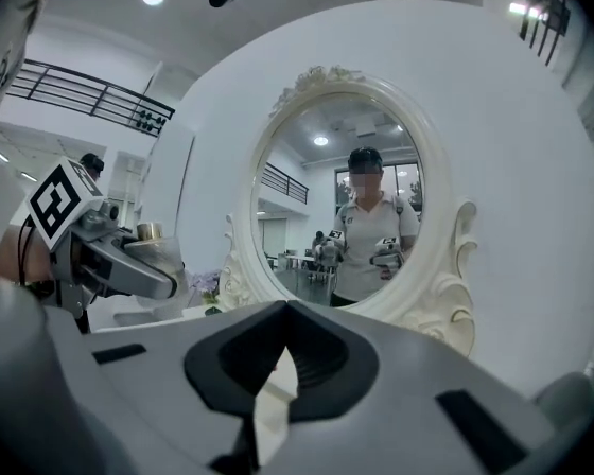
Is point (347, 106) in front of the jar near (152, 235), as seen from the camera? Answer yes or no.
No
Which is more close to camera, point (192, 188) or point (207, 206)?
Closer: point (207, 206)
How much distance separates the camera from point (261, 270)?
It's about 17.0 inches away.
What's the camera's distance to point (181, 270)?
Around 6.0 inches.
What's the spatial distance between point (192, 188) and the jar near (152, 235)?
It's about 36.1 inches.
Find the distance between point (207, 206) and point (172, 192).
Close to 20.7 inches.
